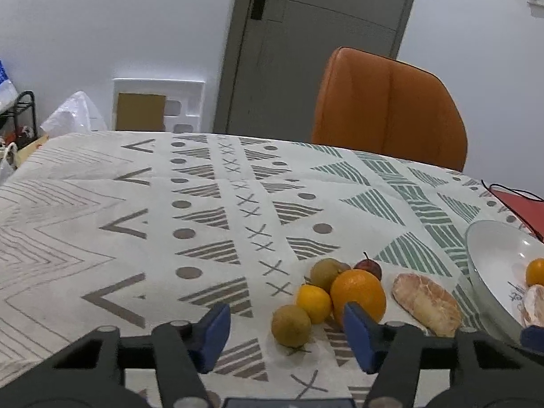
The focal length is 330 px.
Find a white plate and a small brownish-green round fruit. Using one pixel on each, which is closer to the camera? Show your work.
White plate: pixel (499, 251), depth ≈ 33.4 cm
Small brownish-green round fruit: pixel (291, 321), depth ≈ 19.8 cm
Compare the depths: 19.8 < 33.4
Closer to the camera: small brownish-green round fruit
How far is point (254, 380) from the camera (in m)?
0.179
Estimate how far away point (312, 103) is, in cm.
165.3
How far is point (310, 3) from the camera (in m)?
1.335
